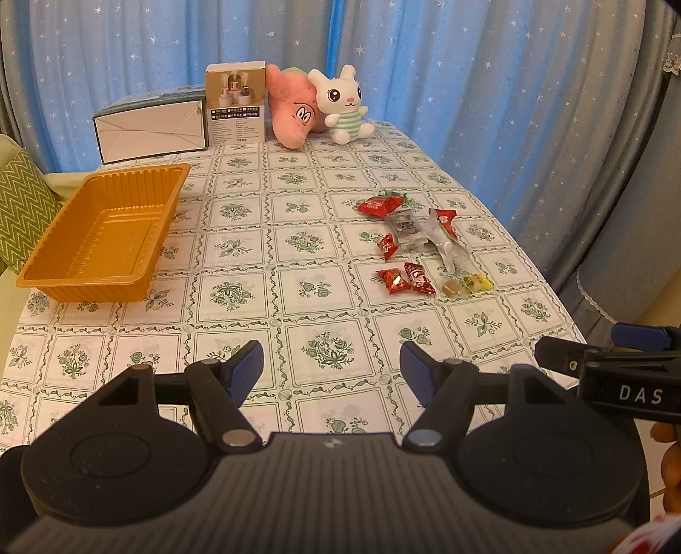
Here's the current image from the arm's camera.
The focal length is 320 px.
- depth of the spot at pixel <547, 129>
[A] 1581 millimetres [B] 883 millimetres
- [B]
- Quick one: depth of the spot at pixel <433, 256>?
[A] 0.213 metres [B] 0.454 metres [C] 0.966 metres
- [B]
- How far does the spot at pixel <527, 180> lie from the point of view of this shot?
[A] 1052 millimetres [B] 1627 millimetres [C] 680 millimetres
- [A]
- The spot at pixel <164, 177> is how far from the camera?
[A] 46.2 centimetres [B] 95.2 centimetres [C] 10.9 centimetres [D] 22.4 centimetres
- [A]
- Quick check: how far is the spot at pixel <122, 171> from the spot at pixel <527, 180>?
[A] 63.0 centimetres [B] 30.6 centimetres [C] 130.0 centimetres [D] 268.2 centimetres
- [C]
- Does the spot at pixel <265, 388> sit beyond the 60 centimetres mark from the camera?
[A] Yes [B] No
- [B]
